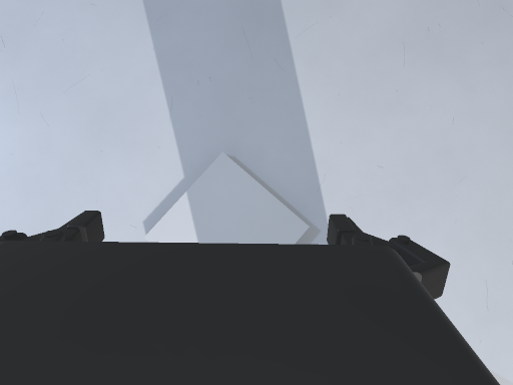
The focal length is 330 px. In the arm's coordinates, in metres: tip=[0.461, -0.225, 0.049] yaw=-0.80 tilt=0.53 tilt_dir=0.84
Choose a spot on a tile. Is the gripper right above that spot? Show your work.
Tile: pixel (227, 212)
Going straight down, the gripper lands at: (232, 233)
Error right in the image ≈ -0.003 m
Error up in the image ≈ 0.014 m
Image right, in the arm's axes = (cos(yaw), sin(yaw)) = (cos(-0.80), sin(-0.80)) = (0.697, -0.717)
Image up, in the arm's axes = (-sin(yaw), cos(yaw)) = (0.717, 0.697)
Move = error right * image right + error up * image up = -0.003 * (0.697, -0.717) + 0.014 * (0.717, 0.697) = (0.008, 0.012) m
Target = tip + move = (0.461, -0.225) + (0.008, 0.012) = (0.469, -0.213) m
Length of the move = sqrt(0.008^2 + 0.012^2) = 0.014 m
Lined up (within 0.02 m)? 0.014 < 0.02, so yes
